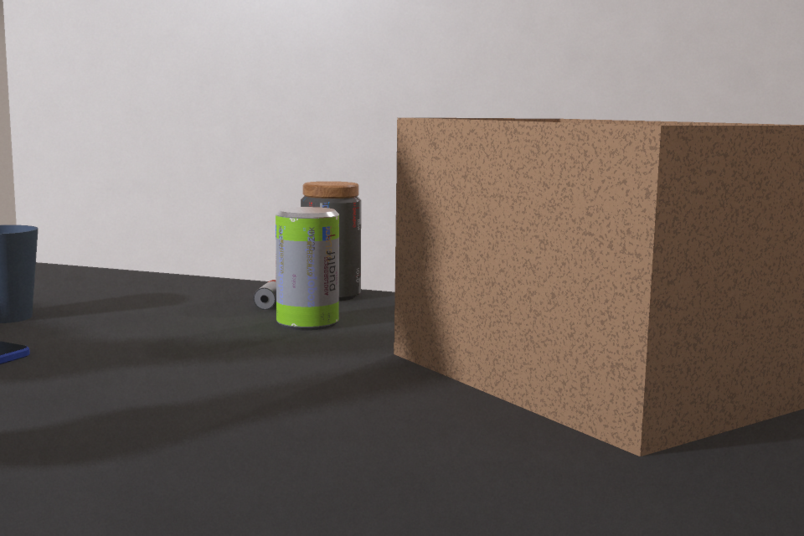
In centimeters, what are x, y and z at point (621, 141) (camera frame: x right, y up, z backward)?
(14.5, 8.3, -60.1)

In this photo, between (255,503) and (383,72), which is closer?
(255,503)

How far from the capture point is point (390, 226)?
55.38 inches

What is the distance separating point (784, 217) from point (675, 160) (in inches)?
5.17

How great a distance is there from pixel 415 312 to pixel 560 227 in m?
0.205

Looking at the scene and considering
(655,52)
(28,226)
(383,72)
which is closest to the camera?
(28,226)

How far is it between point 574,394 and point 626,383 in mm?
52

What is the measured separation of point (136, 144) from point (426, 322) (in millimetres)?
900

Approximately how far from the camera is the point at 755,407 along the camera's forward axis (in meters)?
0.678

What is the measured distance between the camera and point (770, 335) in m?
0.674

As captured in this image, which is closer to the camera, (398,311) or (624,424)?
(624,424)

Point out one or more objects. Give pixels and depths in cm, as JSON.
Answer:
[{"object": "battery", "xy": [266, 296], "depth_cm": 102.9}]

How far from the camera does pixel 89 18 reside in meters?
1.522

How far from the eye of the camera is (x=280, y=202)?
4.795 ft

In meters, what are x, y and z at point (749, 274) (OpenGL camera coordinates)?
(0.248, -0.004, -0.649)

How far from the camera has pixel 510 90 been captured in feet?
4.308

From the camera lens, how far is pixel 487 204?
0.723 meters

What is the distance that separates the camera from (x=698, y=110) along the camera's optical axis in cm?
123.5
